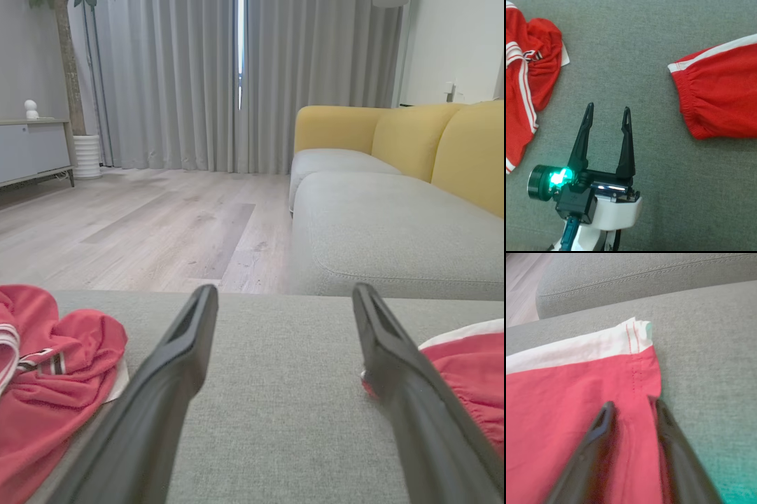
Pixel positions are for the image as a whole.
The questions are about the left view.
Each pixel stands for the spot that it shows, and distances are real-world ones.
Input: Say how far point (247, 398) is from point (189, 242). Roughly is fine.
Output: I'd say 1.5 m.
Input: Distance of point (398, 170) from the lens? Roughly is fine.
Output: Roughly 1.7 m from the viewpoint.
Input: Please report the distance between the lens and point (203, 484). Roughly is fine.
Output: Its depth is about 0.2 m.
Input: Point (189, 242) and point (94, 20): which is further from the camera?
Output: That would be point (94, 20).
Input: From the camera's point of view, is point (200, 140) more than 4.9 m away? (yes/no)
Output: no
